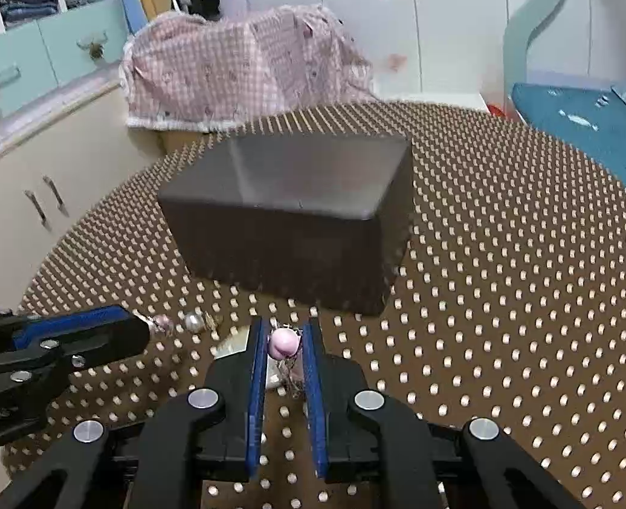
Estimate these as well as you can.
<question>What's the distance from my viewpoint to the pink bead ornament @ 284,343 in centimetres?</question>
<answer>12 centimetres.</answer>
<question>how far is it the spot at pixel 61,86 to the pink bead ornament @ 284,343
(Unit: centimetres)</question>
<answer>118 centimetres.</answer>
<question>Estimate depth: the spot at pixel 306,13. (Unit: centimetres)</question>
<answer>114 centimetres.</answer>
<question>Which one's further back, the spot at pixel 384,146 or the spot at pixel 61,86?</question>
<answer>The spot at pixel 61,86.</answer>
